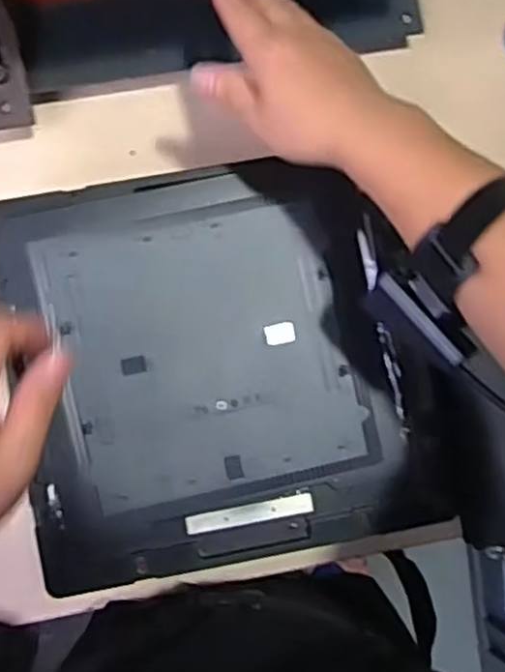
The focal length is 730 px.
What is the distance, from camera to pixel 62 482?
0.486m

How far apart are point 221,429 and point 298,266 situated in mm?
125

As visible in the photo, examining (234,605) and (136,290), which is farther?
(136,290)

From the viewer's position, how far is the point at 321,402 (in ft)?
1.683

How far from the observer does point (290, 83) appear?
16.87 inches

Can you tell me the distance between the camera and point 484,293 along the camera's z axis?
37.5cm

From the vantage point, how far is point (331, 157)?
425 millimetres

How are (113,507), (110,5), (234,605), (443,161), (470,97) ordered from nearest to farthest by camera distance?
1. (443,161)
2. (234,605)
3. (113,507)
4. (110,5)
5. (470,97)

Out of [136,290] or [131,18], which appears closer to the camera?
[136,290]

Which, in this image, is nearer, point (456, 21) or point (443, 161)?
point (443, 161)

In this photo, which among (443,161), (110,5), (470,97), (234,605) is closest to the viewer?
(443,161)

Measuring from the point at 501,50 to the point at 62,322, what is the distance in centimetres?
41.9

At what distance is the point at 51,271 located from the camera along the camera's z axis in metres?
0.491

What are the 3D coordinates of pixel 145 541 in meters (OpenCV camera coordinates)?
(-0.074, 0.142, 0.496)

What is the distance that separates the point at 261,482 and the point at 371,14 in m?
0.375

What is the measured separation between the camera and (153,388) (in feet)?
1.636

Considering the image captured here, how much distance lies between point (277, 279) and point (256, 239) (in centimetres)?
3.1

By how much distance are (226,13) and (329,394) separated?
253 millimetres

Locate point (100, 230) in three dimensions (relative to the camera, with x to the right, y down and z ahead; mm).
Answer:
(-102, -70, 494)

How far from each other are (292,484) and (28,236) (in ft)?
0.810

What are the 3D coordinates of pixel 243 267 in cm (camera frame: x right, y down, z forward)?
(-0.7, -4.7, 50.8)

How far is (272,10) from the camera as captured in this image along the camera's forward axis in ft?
1.521

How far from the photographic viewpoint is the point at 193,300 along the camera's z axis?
0.501 meters
